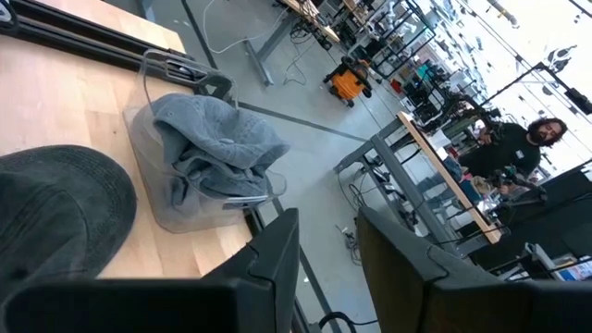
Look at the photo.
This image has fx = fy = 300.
Prompt: What lateral offset do the fingertips have to make up to be aligned with the grey fabric at (223,144)?
Response: Close to 3.7 inches to the left.

Prompt: I'm aiming for the hat at (67,188): left or right from here?
Response: I'm going with left.

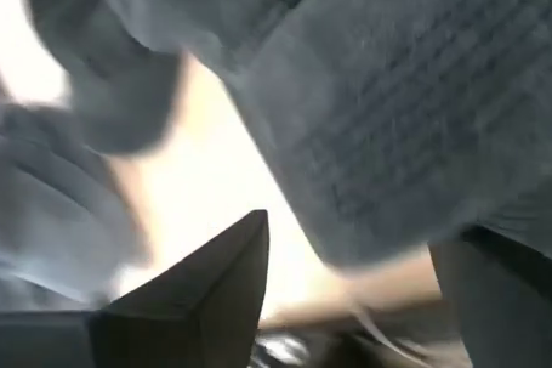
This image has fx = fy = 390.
Prompt: What lateral offset do the fingertips have to make up to be aligned with the grey cloth at (26,220)?
Response: Close to 10.5 inches to the left.

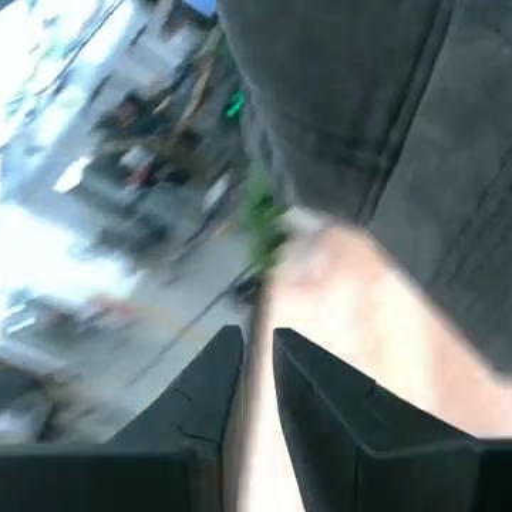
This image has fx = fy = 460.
Prompt: What lateral offset do the fingertips have to make up to be aligned with the grey cloth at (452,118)?
Response: Close to 2.8 inches to the right.

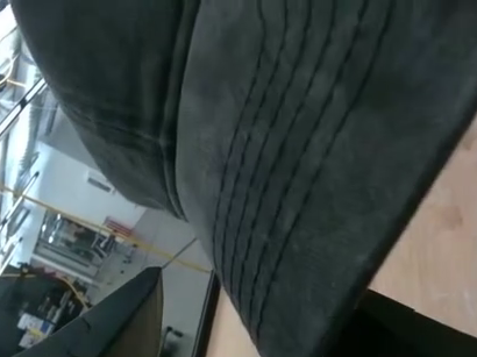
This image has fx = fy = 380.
Prompt: What lateral offset do the fingertips have to make up to be aligned with the grey cloth at (270,114)?
Response: Close to 0.2 inches to the right.

